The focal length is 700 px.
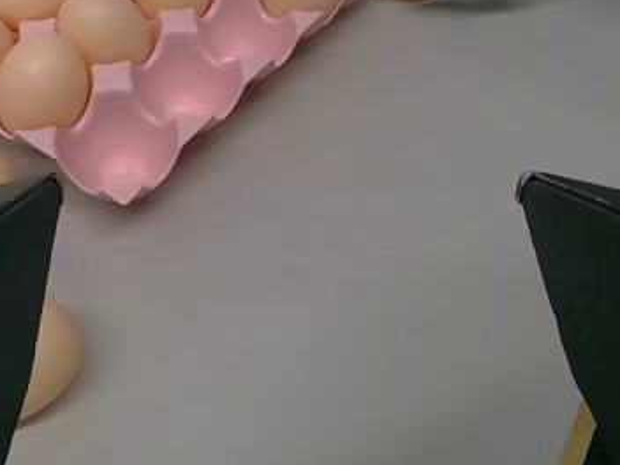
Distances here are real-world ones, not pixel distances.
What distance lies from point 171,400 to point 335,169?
0.124 meters

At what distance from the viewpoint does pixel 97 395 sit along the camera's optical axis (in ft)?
0.734

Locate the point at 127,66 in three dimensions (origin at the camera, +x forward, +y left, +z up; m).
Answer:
(0.276, 0.075, 0.069)

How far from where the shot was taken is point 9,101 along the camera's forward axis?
25.7 centimetres

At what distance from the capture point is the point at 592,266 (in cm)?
9.1

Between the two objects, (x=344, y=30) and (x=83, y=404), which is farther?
(x=344, y=30)

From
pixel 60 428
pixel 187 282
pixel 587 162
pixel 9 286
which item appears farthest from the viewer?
pixel 587 162

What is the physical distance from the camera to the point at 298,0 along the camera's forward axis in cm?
32.6

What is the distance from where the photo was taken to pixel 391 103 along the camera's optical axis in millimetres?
334

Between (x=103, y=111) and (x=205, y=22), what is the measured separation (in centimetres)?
6.9

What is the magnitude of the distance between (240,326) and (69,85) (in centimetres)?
11.7

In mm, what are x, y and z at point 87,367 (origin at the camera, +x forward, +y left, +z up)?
(229, 74, -45)

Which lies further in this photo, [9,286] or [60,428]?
[60,428]

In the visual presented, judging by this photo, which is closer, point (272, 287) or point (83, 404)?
point (83, 404)

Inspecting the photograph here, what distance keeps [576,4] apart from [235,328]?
0.285m

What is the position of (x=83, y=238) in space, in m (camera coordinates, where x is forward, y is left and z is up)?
(0.259, 0.087, -0.003)

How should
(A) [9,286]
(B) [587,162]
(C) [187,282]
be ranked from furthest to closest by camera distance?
(B) [587,162], (C) [187,282], (A) [9,286]

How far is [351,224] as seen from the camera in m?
0.285

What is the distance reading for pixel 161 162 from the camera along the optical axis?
27.0 cm

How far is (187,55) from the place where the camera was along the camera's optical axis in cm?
29.6

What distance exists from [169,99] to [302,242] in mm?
84

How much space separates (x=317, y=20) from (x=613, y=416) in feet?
0.900

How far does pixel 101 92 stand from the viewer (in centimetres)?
27.0
